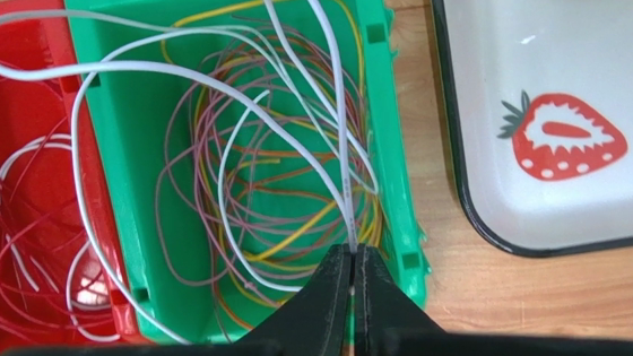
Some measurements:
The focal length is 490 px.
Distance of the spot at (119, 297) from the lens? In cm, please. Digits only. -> 20.7
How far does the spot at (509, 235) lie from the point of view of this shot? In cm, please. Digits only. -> 25.5
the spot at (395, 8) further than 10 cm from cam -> Yes.
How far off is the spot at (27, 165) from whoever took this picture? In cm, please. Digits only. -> 28.3
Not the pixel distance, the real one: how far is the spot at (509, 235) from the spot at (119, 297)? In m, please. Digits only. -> 0.194
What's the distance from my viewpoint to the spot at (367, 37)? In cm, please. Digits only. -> 18.4
